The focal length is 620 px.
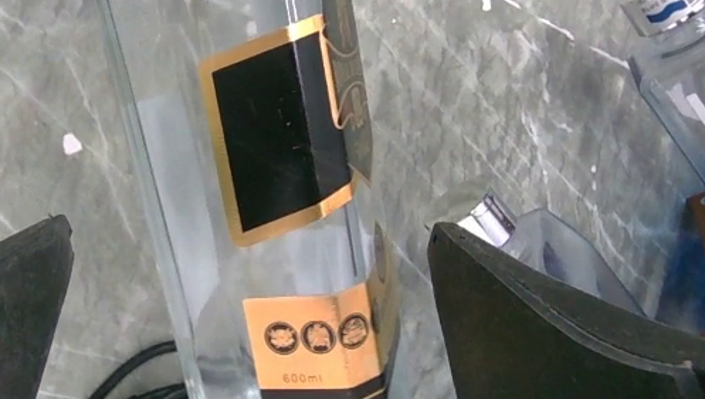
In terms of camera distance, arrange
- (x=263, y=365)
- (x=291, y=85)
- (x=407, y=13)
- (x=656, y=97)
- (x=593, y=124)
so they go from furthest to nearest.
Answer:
1. (x=593, y=124)
2. (x=407, y=13)
3. (x=656, y=97)
4. (x=263, y=365)
5. (x=291, y=85)

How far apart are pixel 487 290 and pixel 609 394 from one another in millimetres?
40

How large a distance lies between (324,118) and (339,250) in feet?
0.12

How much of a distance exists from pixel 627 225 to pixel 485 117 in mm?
122

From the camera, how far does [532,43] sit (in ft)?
1.24

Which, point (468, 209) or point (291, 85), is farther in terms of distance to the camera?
point (468, 209)

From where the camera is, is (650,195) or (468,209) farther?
(650,195)

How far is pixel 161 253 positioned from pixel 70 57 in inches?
6.00

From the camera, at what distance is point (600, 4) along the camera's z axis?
0.40m

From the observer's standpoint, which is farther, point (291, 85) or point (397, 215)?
point (397, 215)

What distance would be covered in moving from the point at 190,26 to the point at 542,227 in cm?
19.4

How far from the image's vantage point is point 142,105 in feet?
0.55

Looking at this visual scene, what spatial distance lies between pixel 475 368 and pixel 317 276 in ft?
0.18

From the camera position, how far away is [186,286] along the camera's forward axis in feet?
0.58

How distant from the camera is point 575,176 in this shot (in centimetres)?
39.5

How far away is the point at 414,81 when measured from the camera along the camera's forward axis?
0.35m

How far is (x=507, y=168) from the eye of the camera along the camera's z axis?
0.38 m

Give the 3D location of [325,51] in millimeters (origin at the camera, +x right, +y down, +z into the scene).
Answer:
(-7, -37, 155)

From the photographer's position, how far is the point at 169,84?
16.1 centimetres

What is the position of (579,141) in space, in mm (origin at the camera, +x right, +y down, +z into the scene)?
(137, -36, 395)

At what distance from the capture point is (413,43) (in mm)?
348

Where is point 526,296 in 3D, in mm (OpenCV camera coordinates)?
(27, 15, 101)

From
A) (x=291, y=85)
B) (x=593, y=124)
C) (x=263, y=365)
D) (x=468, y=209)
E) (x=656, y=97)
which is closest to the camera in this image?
(x=291, y=85)
